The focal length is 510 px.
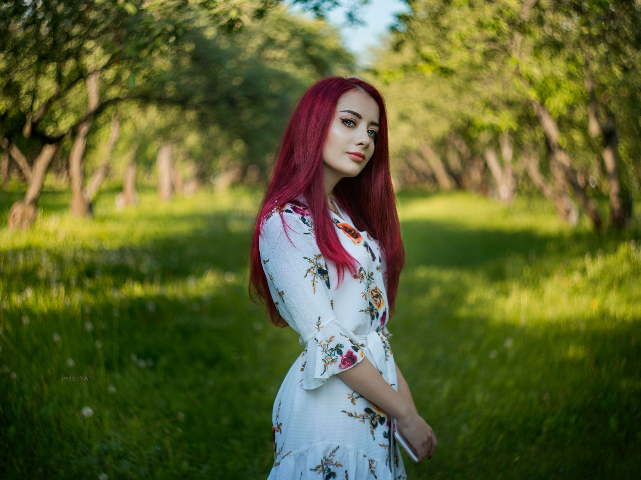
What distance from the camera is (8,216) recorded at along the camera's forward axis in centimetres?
726

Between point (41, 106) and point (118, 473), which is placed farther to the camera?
point (41, 106)

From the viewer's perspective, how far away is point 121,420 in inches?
140

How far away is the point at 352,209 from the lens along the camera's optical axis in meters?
2.49

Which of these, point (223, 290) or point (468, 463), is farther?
point (223, 290)

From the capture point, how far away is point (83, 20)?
394cm

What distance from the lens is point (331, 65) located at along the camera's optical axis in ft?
53.5

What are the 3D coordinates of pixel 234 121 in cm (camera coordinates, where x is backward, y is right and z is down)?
(-1043, -177, -243)

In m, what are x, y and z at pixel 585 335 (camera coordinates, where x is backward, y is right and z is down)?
(-4.92, 2.54, 0.91)

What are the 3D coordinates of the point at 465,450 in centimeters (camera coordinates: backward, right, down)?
(-380, 108, 157)

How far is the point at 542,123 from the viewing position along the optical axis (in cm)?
1014

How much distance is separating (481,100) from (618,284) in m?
4.63

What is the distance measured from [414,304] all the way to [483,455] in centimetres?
373

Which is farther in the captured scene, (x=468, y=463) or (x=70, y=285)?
(x=70, y=285)

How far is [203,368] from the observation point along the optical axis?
4752mm

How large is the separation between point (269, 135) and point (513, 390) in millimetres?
8098

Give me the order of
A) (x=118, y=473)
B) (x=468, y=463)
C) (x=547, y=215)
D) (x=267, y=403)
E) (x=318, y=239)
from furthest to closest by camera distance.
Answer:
(x=547, y=215) → (x=267, y=403) → (x=468, y=463) → (x=118, y=473) → (x=318, y=239)

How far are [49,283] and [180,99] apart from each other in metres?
5.63

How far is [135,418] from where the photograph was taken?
354cm

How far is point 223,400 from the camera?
4.32 metres

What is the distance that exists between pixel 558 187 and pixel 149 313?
10581 mm

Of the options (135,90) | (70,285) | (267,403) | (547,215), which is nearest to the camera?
(267,403)

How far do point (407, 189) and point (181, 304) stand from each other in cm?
4009
